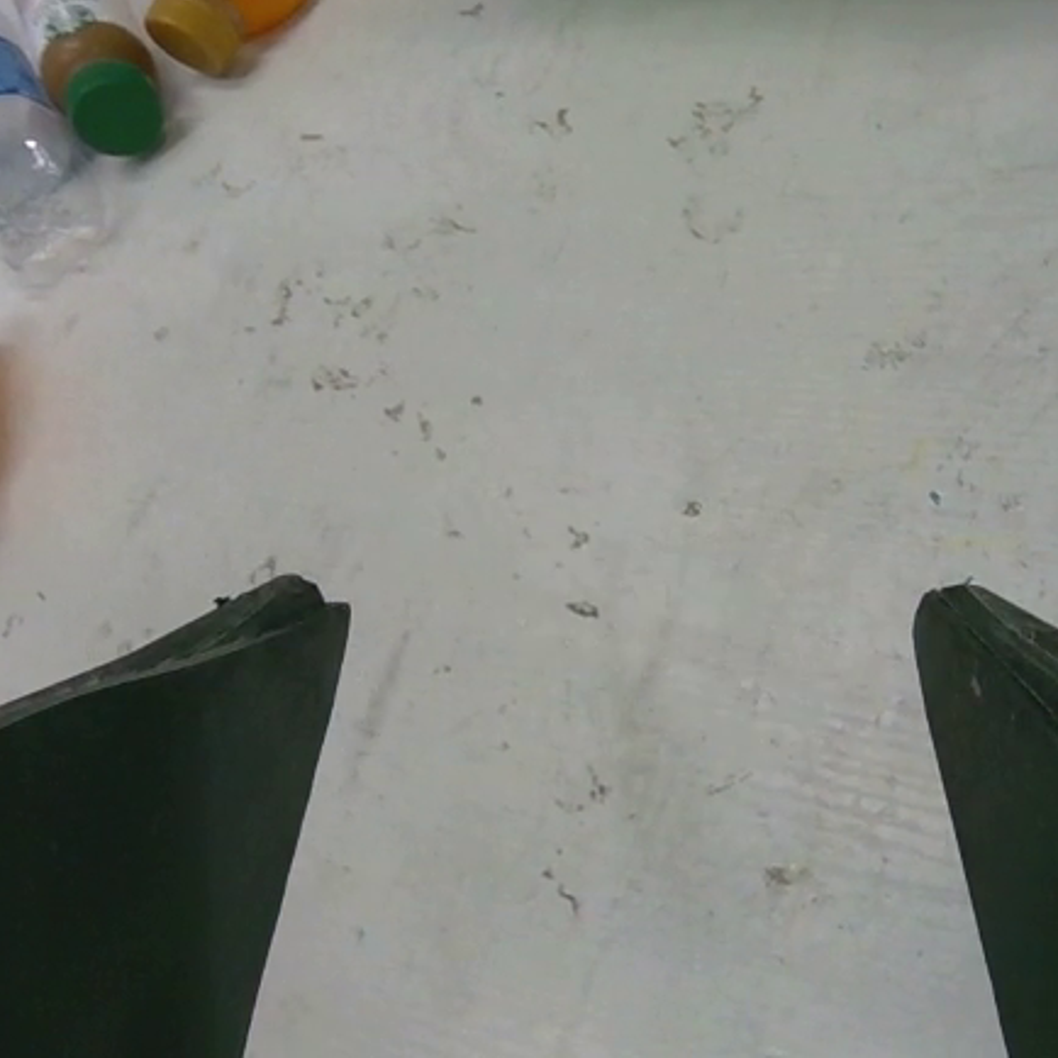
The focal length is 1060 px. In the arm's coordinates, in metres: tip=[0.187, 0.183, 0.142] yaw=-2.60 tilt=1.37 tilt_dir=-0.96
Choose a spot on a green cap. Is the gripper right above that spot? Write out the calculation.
Green cap: at (110, 93)
Going straight down, the gripper lands at: (819, 792)
Offset right in the picture: about -0.290 m
Offset up in the picture: about 0.318 m
Picture right, in the arm's axes = (cos(yaw), sin(yaw)) = (cos(-2.60), sin(-2.60)) = (-0.857, -0.516)
Picture up, in the arm's axes = (-sin(yaw), cos(yaw)) = (0.516, -0.857)
Move = offset right * picture right + offset up * picture up = -0.290 * (-0.857, -0.516) + 0.318 * (0.516, -0.857) = (0.413, -0.123) m
New position = tip + move = (0.187, 0.183) + (0.413, -0.123) = (0.600, 0.060) m
Distance to move = sqrt(0.413^2 + (-0.123)^2) = 0.431 m
Lined up (within 0.02 m)? 0.431 >= 0.02, so no
